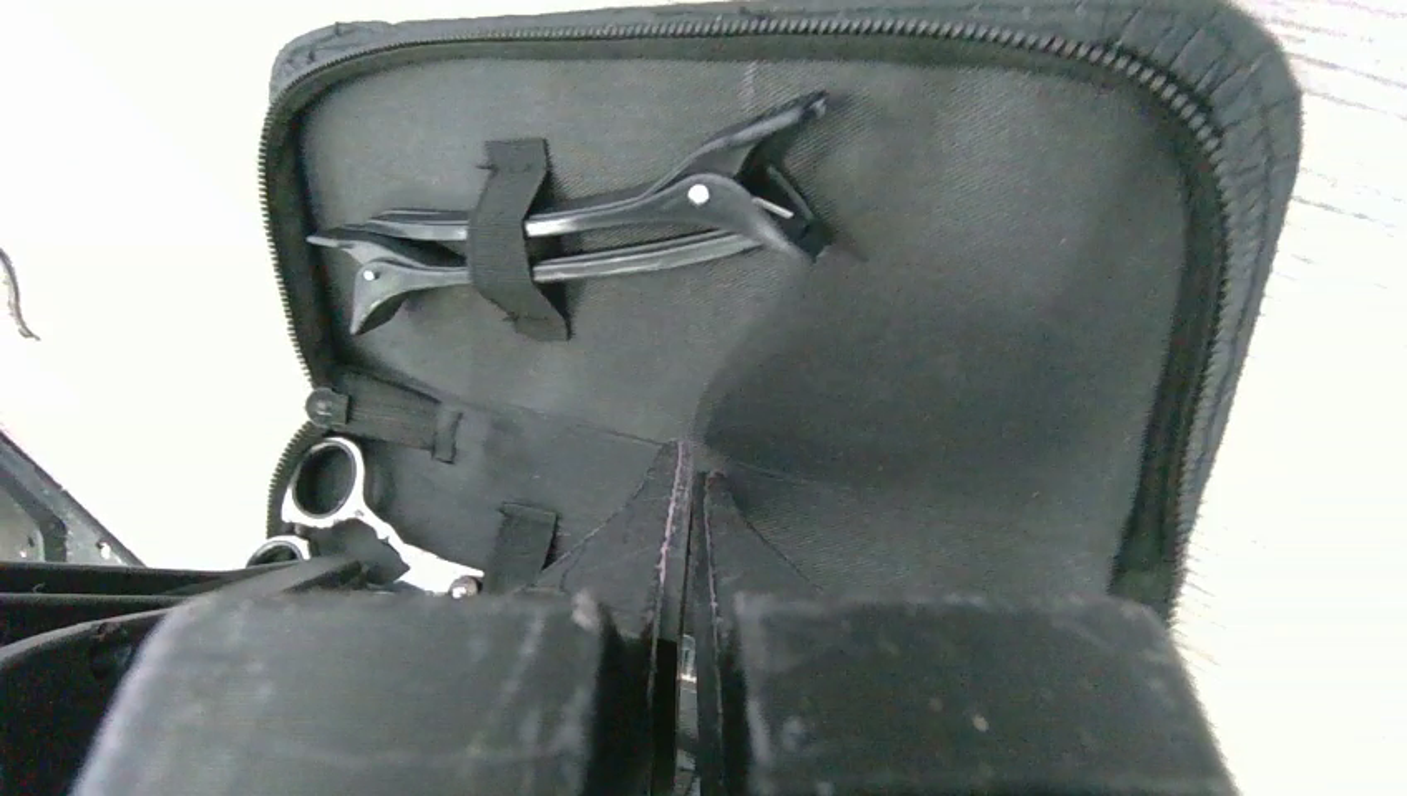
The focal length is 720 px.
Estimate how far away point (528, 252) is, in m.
0.15
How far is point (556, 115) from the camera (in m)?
0.14
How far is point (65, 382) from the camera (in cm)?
30.5
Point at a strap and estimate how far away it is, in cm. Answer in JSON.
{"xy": [500, 269], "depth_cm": 15.4}
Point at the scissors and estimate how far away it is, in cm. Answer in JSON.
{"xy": [437, 576], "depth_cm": 18.5}
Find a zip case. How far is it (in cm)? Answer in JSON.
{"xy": [788, 272], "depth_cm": 13.7}
